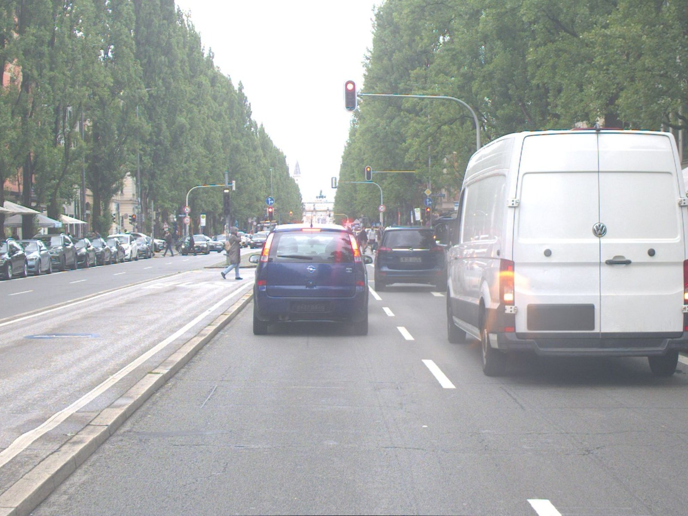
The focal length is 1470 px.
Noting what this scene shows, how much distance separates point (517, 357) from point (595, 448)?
15.0ft

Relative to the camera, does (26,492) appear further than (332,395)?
No

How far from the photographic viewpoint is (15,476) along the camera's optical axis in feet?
27.9

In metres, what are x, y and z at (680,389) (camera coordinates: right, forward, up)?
(3.30, 14.46, -1.28)

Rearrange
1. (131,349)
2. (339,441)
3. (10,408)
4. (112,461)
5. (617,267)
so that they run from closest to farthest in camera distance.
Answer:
(112,461), (339,441), (10,408), (617,267), (131,349)

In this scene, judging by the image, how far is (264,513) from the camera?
8010mm

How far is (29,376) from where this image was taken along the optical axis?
14200 mm

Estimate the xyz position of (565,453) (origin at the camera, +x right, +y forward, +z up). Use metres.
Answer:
(1.55, 10.33, -1.36)

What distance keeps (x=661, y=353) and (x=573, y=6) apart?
3097 centimetres

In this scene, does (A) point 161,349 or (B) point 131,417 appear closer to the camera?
(B) point 131,417

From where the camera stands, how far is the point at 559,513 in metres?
8.14

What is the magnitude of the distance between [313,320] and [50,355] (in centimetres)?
581

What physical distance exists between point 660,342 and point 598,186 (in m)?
1.62

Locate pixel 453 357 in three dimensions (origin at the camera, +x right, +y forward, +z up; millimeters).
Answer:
(1311, 17748, -1194)

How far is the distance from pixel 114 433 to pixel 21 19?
6879cm

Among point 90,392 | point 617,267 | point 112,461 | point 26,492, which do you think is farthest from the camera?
point 617,267

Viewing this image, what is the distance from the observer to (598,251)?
46.7 feet

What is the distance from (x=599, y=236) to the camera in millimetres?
14251

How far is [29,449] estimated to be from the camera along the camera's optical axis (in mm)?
9476

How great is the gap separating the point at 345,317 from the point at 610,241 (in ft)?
25.4

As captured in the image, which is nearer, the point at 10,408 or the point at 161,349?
the point at 10,408

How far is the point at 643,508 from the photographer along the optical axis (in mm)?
8287

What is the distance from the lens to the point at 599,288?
46.7 ft
